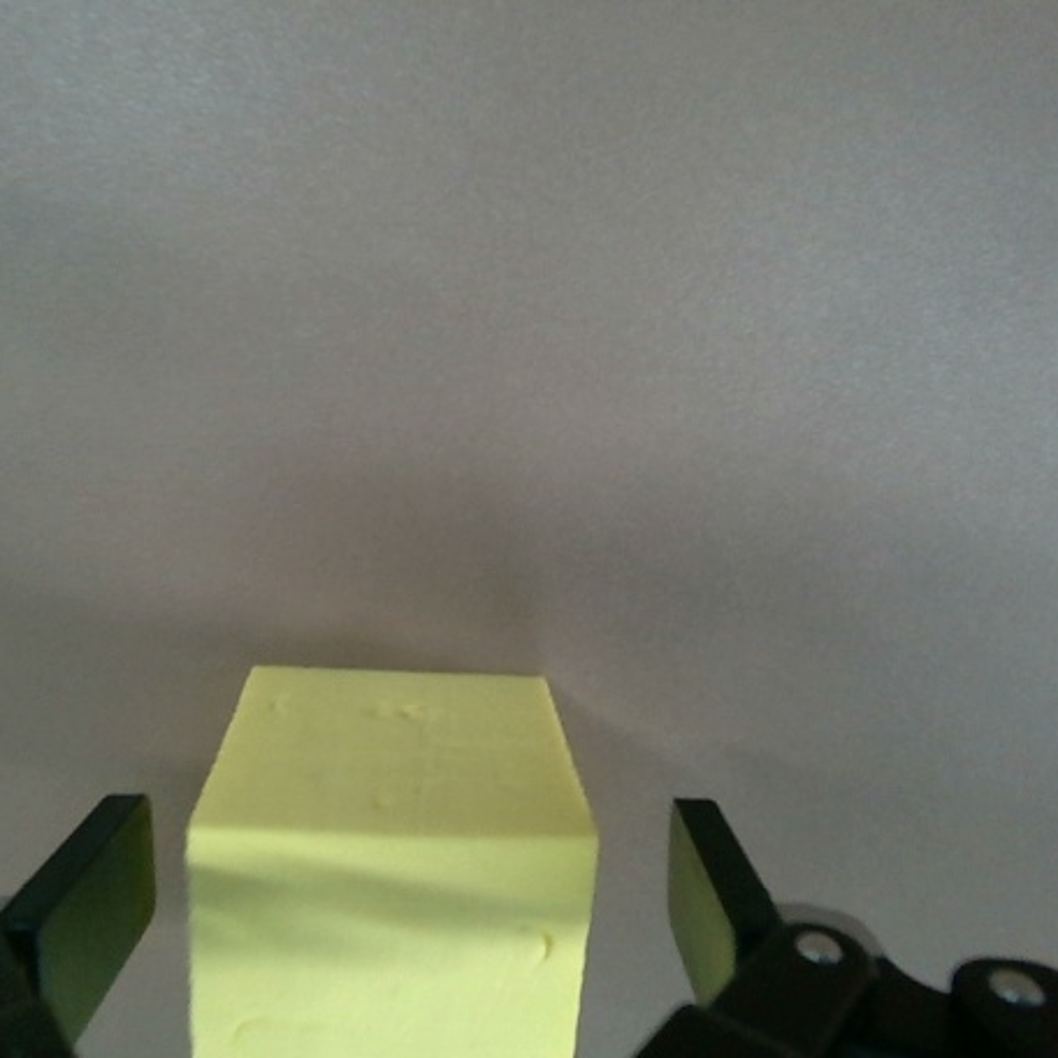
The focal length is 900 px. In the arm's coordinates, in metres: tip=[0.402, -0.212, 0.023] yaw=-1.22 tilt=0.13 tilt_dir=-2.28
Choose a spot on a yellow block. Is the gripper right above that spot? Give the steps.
Yellow block: pixel (395, 843)
Where the gripper would land: (410, 851)
Gap right in the image: about -0.001 m
Gap up in the image: about 0.023 m
Image right, in the arm's axes = (cos(yaw), sin(yaw)) = (cos(-1.22), sin(-1.22)) = (0.344, -0.939)
Image up, in the arm's axes = (-sin(yaw), cos(yaw)) = (0.939, 0.344)
Move = gap right * image right + gap up * image up = -0.001 * (0.344, -0.939) + 0.023 * (0.939, 0.344) = (0.021, 0.009) m
Target = tip + move = (0.402, -0.212) + (0.021, 0.009) = (0.423, -0.203) m
Length of the move = sqrt(0.021^2 + 0.009^2) = 0.023 m
Lined up (within 0.02 m)? 0.023 >= 0.02, so no
